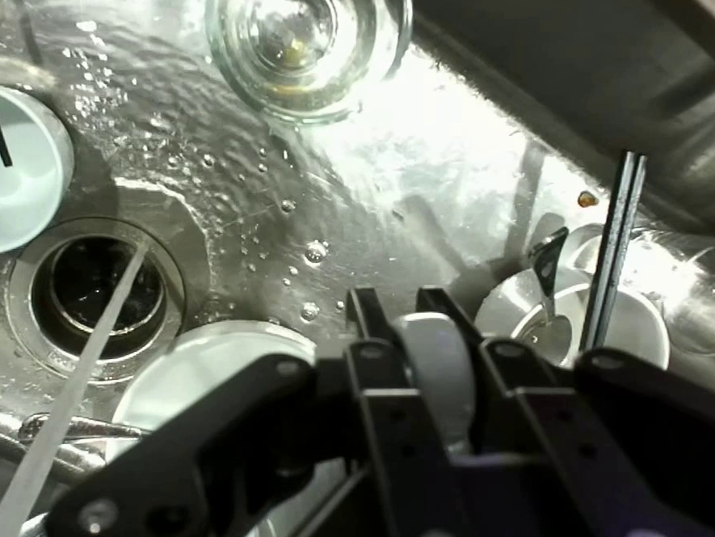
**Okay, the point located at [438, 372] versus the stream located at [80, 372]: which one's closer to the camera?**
The point located at [438, 372].

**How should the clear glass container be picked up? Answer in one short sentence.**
Grip it gently but firmly, since wet glass can slip and break.

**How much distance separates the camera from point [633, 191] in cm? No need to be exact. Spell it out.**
Thirty-four centimetres.

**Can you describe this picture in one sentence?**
A black gripper reaches into a wet metal sink holding dishes and glassware, while a thin stream runs down toward the round drain.

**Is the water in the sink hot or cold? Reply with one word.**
Unknown

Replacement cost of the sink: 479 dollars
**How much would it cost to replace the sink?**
479 dollars

